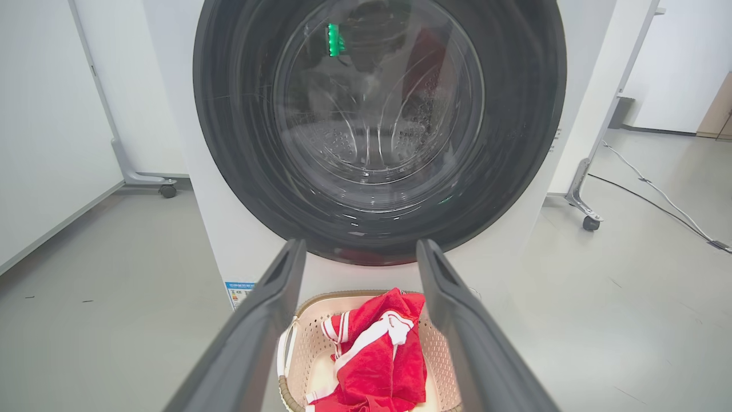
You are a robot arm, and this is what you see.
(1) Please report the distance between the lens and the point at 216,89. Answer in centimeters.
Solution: 33.8 centimeters
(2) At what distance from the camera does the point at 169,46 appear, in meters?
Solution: 0.342 meters
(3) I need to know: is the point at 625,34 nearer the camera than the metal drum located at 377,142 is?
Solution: no
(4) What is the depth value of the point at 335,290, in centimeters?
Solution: 56.2 centimeters
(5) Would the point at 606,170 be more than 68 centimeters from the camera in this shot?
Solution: yes
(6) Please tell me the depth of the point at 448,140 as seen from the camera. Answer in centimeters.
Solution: 44.0 centimeters
